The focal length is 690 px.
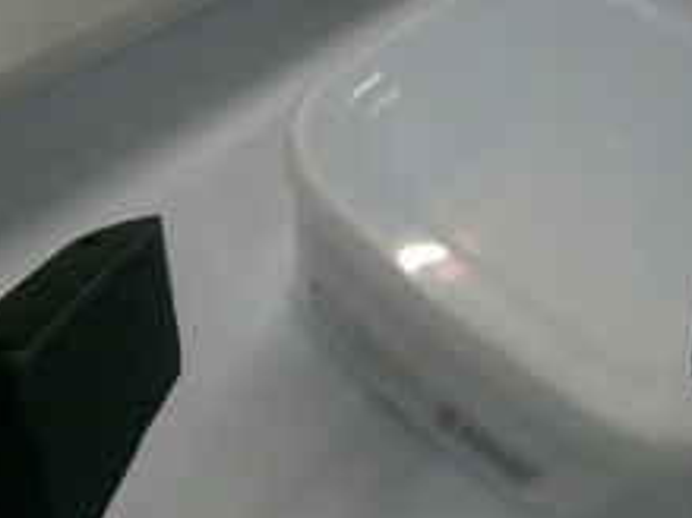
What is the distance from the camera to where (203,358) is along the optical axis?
0.18m

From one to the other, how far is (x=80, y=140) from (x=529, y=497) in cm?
16.8

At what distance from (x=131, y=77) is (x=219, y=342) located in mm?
104

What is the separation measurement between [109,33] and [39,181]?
55 millimetres

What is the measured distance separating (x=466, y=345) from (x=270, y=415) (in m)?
0.06

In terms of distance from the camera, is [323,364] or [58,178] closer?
[323,364]

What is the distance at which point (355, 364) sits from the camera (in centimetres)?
18.4

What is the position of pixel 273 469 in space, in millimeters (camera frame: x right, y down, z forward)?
(-17, 51, 168)

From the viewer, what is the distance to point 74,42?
0.22 metres

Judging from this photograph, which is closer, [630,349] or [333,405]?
[630,349]

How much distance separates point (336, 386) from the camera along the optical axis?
181 millimetres

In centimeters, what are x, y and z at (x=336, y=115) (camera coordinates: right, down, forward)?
(-0.2, -3.7, 17.7)

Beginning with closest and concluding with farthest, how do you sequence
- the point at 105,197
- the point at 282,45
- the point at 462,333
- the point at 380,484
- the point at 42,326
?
the point at 42,326 < the point at 462,333 < the point at 380,484 < the point at 105,197 < the point at 282,45

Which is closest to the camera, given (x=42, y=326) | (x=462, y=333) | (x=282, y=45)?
(x=42, y=326)

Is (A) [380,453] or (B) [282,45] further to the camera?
(B) [282,45]

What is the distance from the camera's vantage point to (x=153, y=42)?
0.805ft

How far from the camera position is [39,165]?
21.1 cm

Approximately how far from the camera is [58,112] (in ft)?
0.73

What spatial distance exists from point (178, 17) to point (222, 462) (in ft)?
0.52

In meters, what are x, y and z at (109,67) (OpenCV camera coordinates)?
(-0.079, -0.064, 0.236)

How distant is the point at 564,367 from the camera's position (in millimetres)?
143

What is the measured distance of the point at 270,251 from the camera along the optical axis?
0.20m
